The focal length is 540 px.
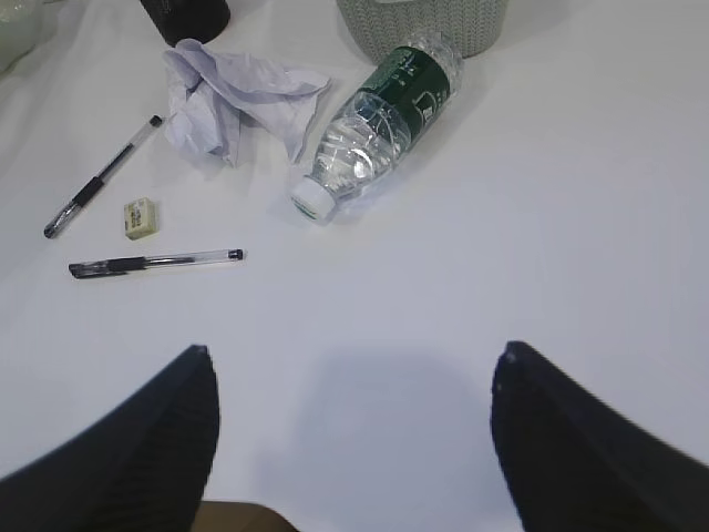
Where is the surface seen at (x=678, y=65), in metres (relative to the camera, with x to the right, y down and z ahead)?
(0.250, -0.140, 0.426)

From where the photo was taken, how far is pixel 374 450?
333mm

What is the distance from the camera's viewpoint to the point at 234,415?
366 millimetres

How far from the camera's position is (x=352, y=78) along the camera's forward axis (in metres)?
0.51

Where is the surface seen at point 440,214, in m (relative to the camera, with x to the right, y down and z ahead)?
(0.063, -0.024, 0.407)

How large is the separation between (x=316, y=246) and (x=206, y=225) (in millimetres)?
102

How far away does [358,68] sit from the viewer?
0.51 m

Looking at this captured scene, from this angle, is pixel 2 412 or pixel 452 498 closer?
pixel 452 498

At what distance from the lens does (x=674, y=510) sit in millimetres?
62

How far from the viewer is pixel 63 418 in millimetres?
395

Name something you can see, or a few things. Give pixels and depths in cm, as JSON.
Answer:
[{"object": "eraser", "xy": [137, 217], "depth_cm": 46.1}, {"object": "bottle", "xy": [376, 128], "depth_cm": 40.0}, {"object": "paper", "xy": [238, 100], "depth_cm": 46.3}]

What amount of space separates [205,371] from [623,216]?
341 mm

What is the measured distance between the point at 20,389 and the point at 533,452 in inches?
17.11

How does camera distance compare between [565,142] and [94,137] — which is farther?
[94,137]

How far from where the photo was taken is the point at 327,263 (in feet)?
1.34

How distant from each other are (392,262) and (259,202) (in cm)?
13.1

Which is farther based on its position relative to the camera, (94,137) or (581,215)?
(94,137)

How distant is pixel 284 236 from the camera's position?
1.412 ft
